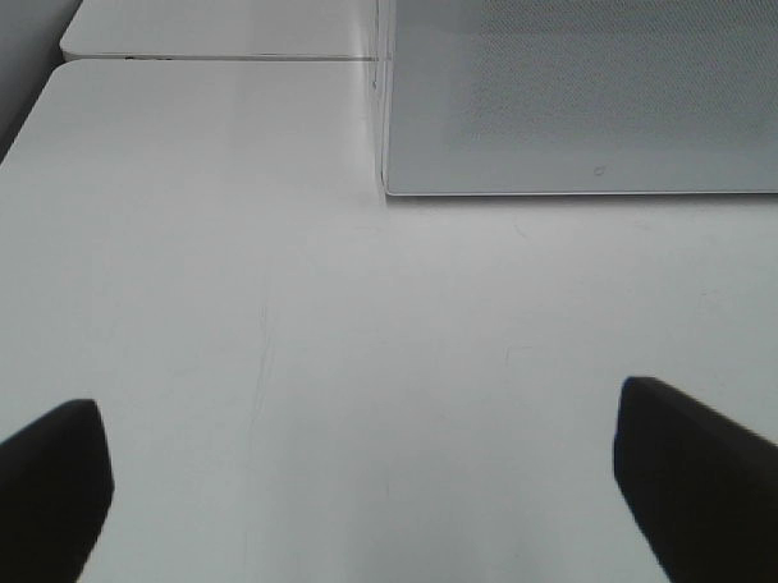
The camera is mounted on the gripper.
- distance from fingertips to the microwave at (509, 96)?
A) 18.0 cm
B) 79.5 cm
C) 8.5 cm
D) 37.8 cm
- D)
